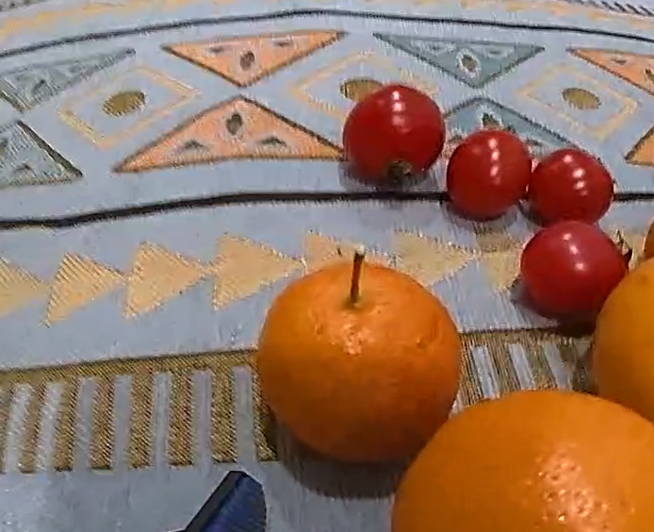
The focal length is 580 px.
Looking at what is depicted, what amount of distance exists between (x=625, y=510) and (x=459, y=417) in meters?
0.032

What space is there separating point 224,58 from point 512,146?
0.138 metres

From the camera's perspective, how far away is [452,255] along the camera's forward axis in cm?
17.6

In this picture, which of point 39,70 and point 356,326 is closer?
point 356,326

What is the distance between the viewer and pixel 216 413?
140 millimetres

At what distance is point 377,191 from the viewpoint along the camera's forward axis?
195 mm

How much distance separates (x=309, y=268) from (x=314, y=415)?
0.062 metres

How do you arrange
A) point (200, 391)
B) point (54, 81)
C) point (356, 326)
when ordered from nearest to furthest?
point (356, 326)
point (200, 391)
point (54, 81)

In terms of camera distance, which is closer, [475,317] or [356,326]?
[356,326]

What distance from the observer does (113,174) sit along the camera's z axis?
19.9 cm

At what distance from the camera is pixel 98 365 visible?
0.485 ft

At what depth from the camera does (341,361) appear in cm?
11.3

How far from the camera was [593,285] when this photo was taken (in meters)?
0.148

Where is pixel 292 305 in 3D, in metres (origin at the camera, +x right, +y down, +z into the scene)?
(-0.007, 0.008, 0.123)

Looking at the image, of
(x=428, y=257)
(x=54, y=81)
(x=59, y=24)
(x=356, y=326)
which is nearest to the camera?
(x=356, y=326)

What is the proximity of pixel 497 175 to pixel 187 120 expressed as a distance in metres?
0.120

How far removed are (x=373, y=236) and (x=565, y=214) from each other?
0.063 metres

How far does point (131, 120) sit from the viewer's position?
0.220 m

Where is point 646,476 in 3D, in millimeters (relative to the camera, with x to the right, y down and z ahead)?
(46, 31, 73)

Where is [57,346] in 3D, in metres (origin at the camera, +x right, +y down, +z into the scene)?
(-0.078, 0.020, 0.151)

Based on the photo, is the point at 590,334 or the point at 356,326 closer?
the point at 356,326

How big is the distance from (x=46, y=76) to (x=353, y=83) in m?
0.147

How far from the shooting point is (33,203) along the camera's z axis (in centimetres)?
19.0
